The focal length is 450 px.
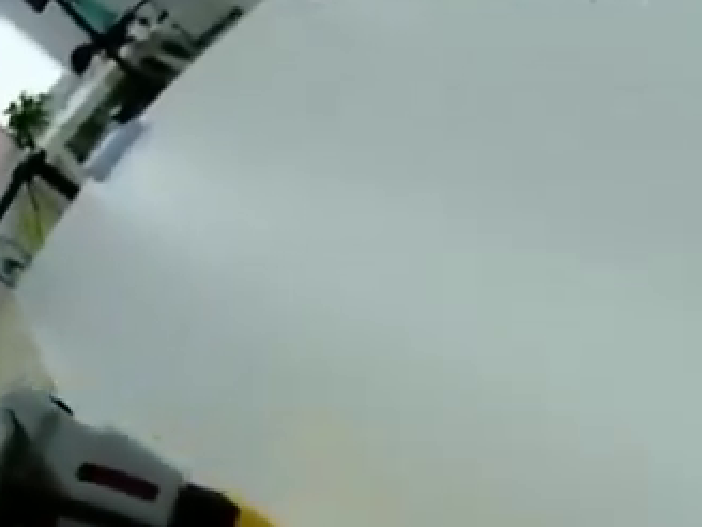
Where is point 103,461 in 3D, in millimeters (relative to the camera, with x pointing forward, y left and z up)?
(109, 73, -55)

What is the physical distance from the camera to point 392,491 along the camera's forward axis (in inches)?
6.32

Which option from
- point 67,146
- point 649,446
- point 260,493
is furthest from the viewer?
point 67,146

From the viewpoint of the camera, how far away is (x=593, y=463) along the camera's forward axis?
0.132 metres

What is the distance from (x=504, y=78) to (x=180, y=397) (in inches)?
11.65

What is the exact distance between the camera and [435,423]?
0.171m

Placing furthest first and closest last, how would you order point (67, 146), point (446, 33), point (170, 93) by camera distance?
1. point (67, 146)
2. point (170, 93)
3. point (446, 33)

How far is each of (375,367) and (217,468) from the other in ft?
0.319

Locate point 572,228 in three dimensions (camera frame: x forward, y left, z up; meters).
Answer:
(0.193, -0.102, 0.020)

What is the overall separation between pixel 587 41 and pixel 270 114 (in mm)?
283

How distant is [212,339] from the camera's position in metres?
0.263

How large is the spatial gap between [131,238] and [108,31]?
1.569m

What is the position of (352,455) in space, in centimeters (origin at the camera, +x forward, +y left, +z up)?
(17.8, -0.1, -8.0)

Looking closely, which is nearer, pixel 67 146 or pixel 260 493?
pixel 260 493

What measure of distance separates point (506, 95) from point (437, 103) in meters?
0.048

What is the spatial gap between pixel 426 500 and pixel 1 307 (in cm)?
350.8

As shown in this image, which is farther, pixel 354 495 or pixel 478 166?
pixel 478 166

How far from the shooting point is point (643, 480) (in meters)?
0.120

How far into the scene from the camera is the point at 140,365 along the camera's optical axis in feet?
0.940

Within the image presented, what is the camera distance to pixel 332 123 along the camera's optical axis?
34.5 cm

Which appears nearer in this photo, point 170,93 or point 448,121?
point 448,121

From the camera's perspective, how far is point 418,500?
154 mm

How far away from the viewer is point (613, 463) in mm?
129
